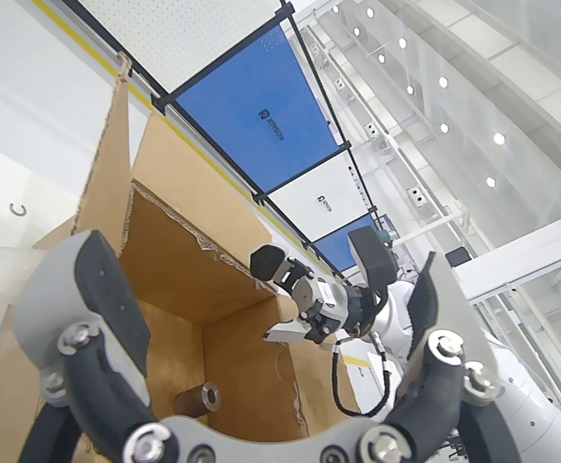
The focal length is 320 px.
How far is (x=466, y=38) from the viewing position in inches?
213.70

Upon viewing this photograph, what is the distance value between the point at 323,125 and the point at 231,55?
3.391 ft

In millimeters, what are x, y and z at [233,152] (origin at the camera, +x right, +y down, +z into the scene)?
(-424, -725, 2898)

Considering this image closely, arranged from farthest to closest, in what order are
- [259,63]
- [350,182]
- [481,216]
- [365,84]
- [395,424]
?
[365,84] → [481,216] → [350,182] → [259,63] → [395,424]

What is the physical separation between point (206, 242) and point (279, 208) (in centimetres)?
330.9

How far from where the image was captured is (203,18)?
198.4 cm

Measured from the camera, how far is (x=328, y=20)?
7.661 metres

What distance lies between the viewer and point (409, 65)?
22.035ft

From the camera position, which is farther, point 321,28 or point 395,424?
point 321,28

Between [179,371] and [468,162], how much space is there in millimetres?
7423

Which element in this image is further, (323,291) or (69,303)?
(323,291)

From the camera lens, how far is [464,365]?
7.8 cm

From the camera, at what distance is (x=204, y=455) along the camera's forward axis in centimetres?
5.9

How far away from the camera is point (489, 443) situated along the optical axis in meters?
0.071

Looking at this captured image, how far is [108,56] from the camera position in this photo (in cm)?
199.3

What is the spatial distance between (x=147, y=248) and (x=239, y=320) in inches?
8.11

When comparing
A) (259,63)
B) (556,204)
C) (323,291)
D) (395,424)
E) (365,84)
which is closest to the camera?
(395,424)

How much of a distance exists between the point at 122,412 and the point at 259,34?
250.7 centimetres

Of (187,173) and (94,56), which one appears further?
(94,56)

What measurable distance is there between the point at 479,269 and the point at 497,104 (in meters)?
3.020

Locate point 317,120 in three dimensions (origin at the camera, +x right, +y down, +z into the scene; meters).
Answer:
(0.333, -0.986, 2.842)

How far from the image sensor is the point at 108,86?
1.835 meters

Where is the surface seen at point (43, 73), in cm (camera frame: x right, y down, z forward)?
(-109.8, -73.5, 138.8)
